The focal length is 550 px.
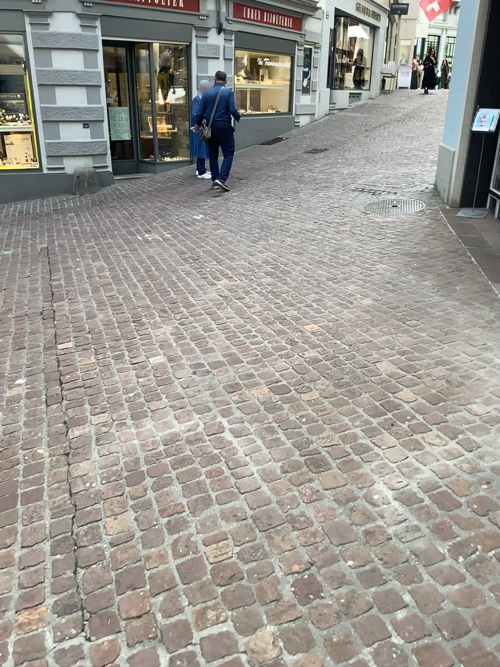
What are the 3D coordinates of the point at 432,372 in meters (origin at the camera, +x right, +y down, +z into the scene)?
(1.00, 0.25, 3.00)

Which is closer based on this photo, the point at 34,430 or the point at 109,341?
the point at 34,430

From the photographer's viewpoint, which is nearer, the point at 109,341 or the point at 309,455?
the point at 309,455

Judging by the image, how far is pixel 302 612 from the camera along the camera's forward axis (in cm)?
166

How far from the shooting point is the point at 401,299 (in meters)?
4.03

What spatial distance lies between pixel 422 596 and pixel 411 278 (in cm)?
310

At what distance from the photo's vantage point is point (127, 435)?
264 centimetres

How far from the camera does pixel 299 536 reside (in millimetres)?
1940

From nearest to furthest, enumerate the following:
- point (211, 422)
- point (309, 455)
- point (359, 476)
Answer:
point (359, 476) → point (309, 455) → point (211, 422)

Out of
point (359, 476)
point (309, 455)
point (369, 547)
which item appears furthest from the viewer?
point (309, 455)

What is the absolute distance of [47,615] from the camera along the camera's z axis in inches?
68.7

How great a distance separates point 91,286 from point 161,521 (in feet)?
10.5

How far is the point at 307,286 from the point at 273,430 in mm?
2030

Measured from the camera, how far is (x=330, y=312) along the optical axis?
389cm

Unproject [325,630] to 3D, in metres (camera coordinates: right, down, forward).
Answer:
(0.22, 0.88, 1.60)

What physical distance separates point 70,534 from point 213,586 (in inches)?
24.5

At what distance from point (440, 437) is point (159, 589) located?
1.35 m

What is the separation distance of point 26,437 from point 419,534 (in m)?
1.86

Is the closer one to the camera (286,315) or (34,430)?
(34,430)

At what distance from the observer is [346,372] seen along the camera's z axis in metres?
3.06

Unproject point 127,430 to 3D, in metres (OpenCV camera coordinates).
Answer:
(-0.59, 0.50, 2.69)

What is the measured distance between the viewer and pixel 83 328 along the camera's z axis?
4.00 metres

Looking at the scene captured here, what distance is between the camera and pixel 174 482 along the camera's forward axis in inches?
89.7
